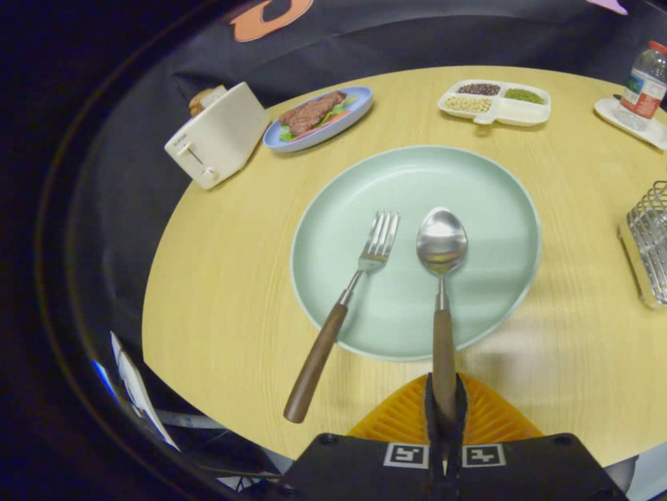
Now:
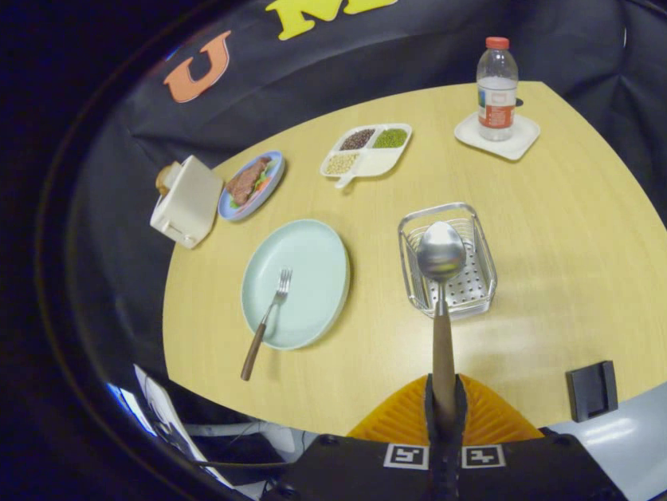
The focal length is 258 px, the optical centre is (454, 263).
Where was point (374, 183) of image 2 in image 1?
[518, 132]
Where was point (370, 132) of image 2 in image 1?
[494, 87]
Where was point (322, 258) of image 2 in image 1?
[466, 203]
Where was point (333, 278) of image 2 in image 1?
[494, 234]
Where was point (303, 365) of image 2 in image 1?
hidden
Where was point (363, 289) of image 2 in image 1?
[547, 255]
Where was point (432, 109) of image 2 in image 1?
[551, 85]
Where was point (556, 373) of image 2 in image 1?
out of view
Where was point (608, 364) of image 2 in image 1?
out of view
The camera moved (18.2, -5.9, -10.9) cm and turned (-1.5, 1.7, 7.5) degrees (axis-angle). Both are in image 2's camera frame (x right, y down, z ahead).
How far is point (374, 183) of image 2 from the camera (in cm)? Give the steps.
Match in image 1: (518, 132)
Lens distortion: too large to triangulate
Depth ≈ 38.7 cm
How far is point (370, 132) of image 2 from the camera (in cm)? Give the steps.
Match in image 1: (494, 87)
Lens distortion: too large to triangulate
Depth ≈ 43.3 cm
